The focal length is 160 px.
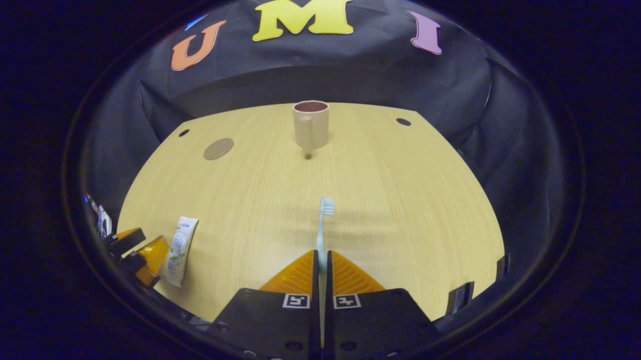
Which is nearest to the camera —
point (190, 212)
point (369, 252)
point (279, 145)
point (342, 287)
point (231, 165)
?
point (342, 287)

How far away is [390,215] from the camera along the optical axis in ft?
0.784

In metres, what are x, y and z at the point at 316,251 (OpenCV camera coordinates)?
(-0.005, 0.072, 0.139)

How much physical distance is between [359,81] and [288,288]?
64.4 centimetres

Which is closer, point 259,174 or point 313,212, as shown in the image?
point 313,212

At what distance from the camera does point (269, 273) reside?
0.584 feet

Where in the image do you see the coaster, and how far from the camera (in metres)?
[218,148], 0.358 metres

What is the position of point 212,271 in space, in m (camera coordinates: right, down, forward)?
(-0.167, 0.152, 0.166)

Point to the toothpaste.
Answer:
[179, 247]

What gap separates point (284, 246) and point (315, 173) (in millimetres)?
160

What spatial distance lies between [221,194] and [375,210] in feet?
0.917

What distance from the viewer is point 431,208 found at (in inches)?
9.63

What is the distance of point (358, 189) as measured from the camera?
275 millimetres

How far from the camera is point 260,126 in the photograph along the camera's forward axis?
423mm

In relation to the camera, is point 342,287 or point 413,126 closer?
point 342,287

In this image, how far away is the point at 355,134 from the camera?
38.9 cm

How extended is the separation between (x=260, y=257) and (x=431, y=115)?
0.818 metres

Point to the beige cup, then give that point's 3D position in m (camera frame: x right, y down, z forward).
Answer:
(310,124), at (-0.019, -0.121, 0.267)

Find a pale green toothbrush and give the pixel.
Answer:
(320, 243)

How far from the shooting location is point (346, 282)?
3.48 inches

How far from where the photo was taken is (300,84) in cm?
47.4
